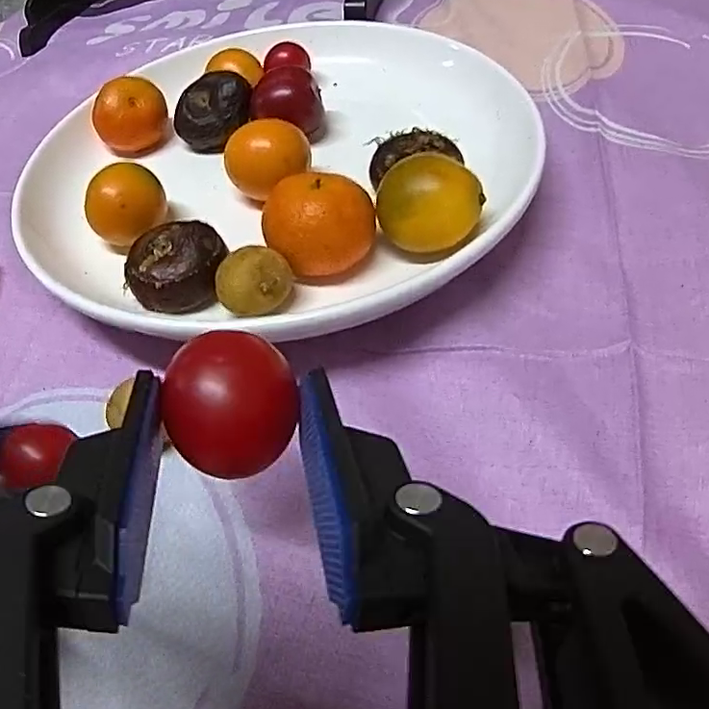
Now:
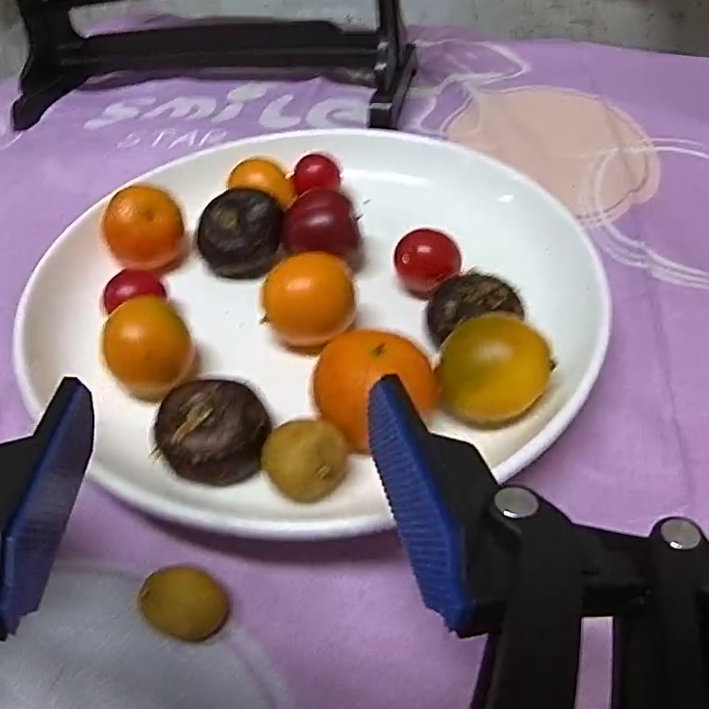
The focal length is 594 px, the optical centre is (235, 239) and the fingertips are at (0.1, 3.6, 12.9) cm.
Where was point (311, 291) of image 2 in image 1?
[268, 150]
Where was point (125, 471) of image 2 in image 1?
[99, 298]
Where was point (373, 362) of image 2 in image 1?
[311, 194]
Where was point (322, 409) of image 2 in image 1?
[268, 239]
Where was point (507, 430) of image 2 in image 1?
[439, 261]
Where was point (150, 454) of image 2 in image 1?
[121, 287]
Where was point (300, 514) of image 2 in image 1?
[247, 323]
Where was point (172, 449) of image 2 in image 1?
[138, 277]
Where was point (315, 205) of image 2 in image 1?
[277, 79]
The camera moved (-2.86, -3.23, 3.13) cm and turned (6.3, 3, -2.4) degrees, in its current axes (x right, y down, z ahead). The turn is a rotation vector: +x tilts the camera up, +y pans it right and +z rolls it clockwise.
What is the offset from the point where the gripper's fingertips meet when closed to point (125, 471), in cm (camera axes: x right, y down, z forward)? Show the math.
In image 1: (99, 298)
Lens distortion: too large to triangulate
Depth ~ 18.9 cm
Right of the camera ~ -3.7 cm
Down from the camera ~ 7.9 cm
From the fingertips = (right, down, depth) - fingertips = (-3.7, 7.9, 18.9) - (0.1, 3.6, 12.9) = (-3.8, 4.3, 6.0) cm
Would the fingertips close on that exact spot? no
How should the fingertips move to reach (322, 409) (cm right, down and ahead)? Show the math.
In image 1: (268, 239)
Lens distortion: small
Corrected for the turn = (268, 239) rotated by (-6.3, -3, 2.4) degrees = (236, 305)
Parallax in y = 305 - 409 = -104 px
Pixels from centre = 305 - 239 = 66 px
Depth = (focal length * move down - pixels from centre * move ahead) / parallax = (594 * (-3.23) - 66 * 3.13) / (-104) = (-1918.62 - 206.58) / (-104) = -2125.2 / (-104) = 20.4 cm
Right of the camera ~ 3.1 cm
Down from the camera ~ 6.1 cm
From the fingertips = (right, down, depth) - fingertips = (3.1, 6.1, 20.4) - (0.1, 3.6, 12.9) = (3.0, 2.5, 7.5) cm
Would the fingertips close on that exact spot? no
